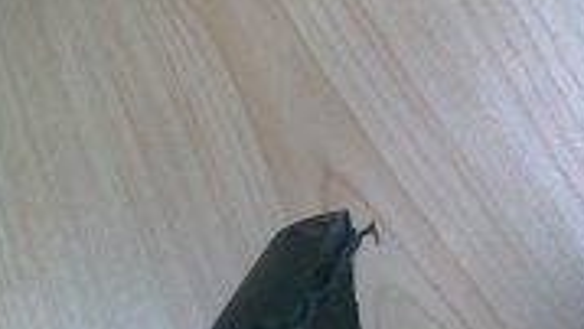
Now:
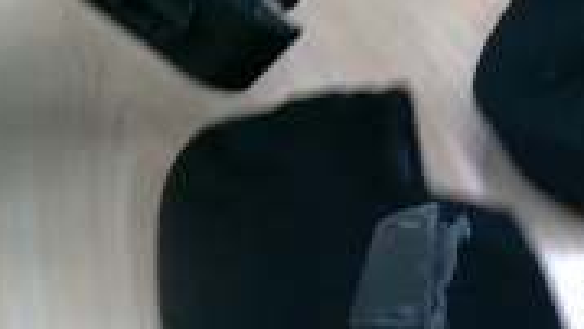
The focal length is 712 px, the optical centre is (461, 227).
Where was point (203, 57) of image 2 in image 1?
moved
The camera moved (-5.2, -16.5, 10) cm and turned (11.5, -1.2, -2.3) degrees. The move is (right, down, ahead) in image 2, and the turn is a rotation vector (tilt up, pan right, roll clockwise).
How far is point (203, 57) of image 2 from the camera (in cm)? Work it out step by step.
In image 1: it moved, so can't triangulate
Depth by eye ≈ 14.6 cm
